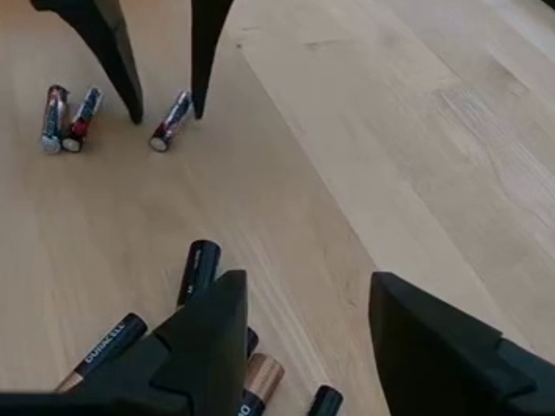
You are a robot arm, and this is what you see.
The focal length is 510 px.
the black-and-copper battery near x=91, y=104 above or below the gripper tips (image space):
above
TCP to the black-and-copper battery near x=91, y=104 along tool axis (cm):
17.4
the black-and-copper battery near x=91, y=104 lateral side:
left
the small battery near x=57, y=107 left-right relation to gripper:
left
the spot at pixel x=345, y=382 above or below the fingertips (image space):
below
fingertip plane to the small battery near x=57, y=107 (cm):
16.7
